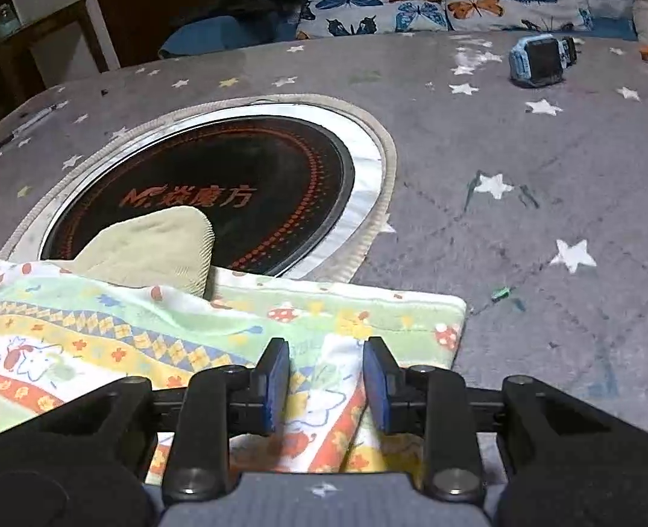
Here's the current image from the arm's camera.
Q1. the depth at pixel x=56, y=280? Tell me briefly.
A1. 0.222 m or so.

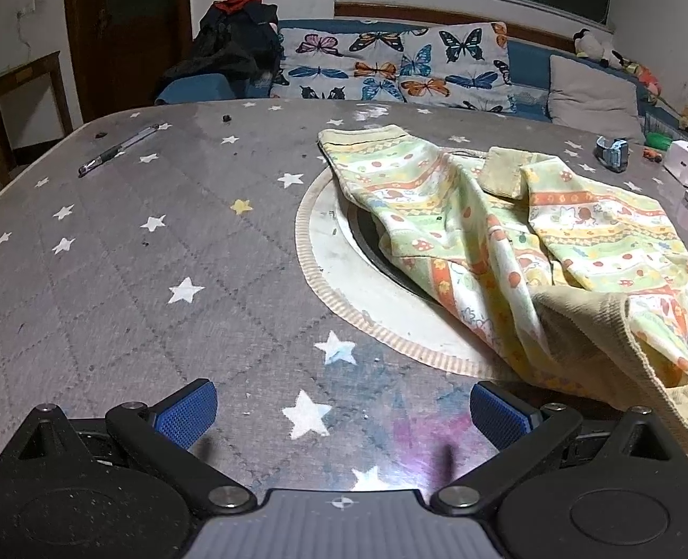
Q2. the depth at pixel x=284, y=423? Tell me briefly.
A2. 0.171 m or so.

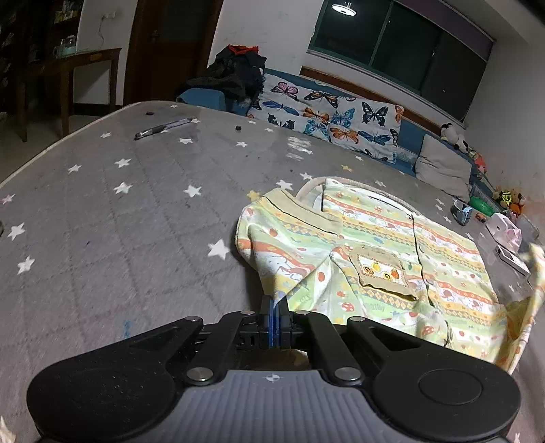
Q3. the depth at pixel x=345, y=233? Tell me briefly.
A3. 0.297 m or so.

